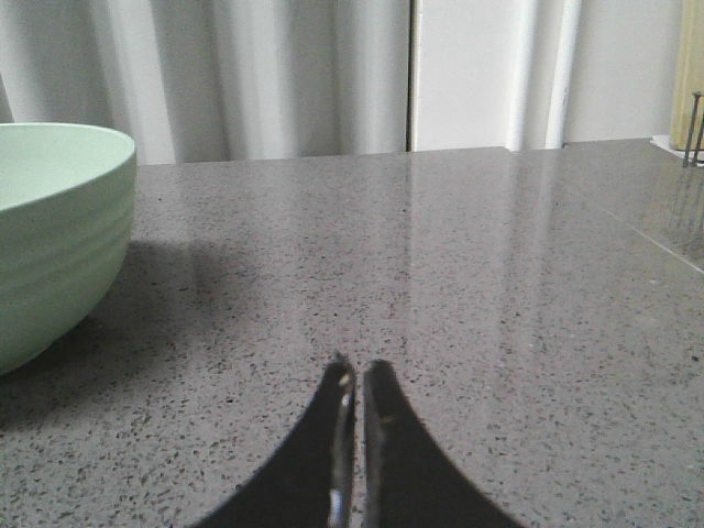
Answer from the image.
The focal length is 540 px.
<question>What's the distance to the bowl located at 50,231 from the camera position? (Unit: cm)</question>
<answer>It's about 21.6cm away.</answer>
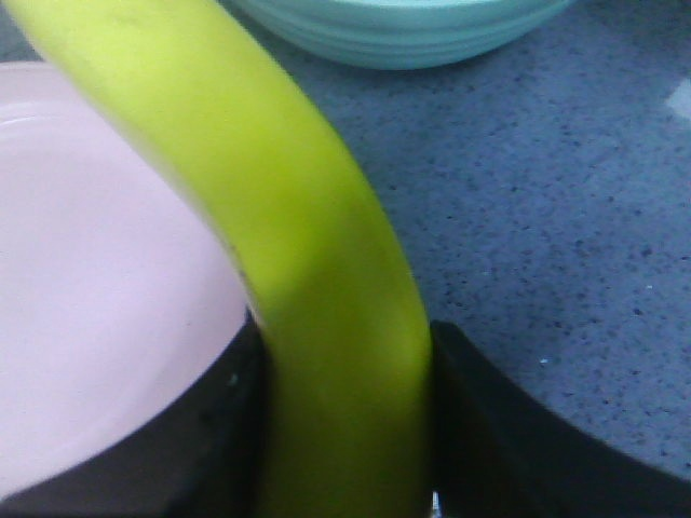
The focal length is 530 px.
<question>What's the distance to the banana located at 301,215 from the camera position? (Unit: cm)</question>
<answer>It's about 9.5cm away.</answer>
